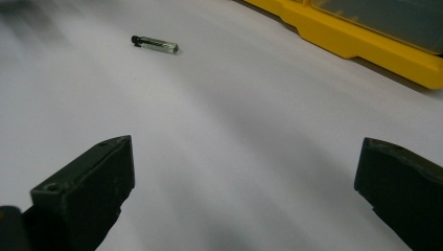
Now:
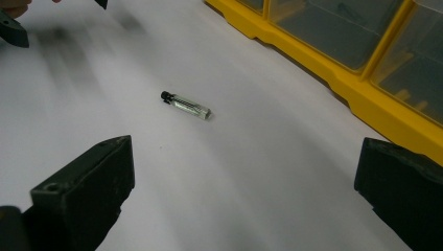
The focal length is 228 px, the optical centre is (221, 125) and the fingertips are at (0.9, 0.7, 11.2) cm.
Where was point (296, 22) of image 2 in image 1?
out of view
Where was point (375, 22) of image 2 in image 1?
out of view
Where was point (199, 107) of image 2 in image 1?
[166, 43]
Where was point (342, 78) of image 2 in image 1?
[288, 6]
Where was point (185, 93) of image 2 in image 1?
[152, 35]
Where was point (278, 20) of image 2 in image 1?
out of view
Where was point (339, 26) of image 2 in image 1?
out of view
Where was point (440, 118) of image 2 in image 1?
[370, 25]
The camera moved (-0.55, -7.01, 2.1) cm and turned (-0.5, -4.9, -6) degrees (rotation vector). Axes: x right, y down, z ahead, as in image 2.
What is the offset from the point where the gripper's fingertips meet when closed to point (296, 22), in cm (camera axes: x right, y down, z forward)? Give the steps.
In image 1: out of view, so can't triangulate
Depth ~ 21.9 cm
Right of the camera = (x - centre x) * depth / focal length = (296 - 221) * 21.9 / 228 = 7.2 cm
Down from the camera = (y - centre y) * depth / focal length = (22 - 125) * 21.9 / 228 = -9.9 cm
From the fingertips = (right, down, depth) - fingertips = (7.2, -9.9, 21.9) - (0.9, 0.7, 11.2) = (6.3, -10.6, 10.7) cm
Is that point where the fingertips would close? no
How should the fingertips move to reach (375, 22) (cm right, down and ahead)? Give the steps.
In image 1: out of view, so can't triangulate
Depth ~ 16.1 cm
Right of the camera = (x - centre x) * depth / focal length = (375 - 221) * 16.1 / 228 = 10.9 cm
Down from the camera = (y - centre y) * depth / focal length = (22 - 125) * 16.1 / 228 = -7.3 cm
From the fingertips = (right, down, depth) - fingertips = (10.9, -7.3, 16.1) - (0.9, 0.7, 11.2) = (10.0, -8.0, 4.9) cm
Is that point where the fingertips would close? no
